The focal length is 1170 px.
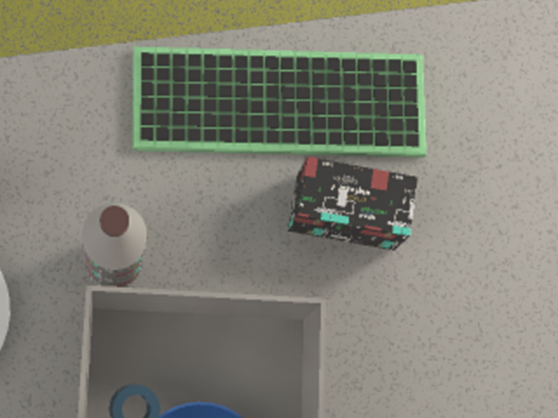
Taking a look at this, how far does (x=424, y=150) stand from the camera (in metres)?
1.450

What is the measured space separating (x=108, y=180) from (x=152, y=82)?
0.130 m

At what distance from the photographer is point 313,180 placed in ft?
4.438

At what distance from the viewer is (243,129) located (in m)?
1.422

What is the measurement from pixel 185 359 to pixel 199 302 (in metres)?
0.099

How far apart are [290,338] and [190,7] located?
3.242 ft

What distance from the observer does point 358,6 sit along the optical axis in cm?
224.3

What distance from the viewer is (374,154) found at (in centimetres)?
144.3

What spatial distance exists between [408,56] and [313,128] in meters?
0.155

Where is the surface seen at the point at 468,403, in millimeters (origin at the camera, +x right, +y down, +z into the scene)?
(222, 229, 1394)

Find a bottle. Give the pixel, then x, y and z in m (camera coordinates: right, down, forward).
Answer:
(114,244), at (-0.170, 0.037, 1.202)

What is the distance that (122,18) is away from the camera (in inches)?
85.56

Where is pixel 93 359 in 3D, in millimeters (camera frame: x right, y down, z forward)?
(-215, 175, 1342)

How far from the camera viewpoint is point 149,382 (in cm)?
134.4

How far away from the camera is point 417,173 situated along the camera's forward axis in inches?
57.34
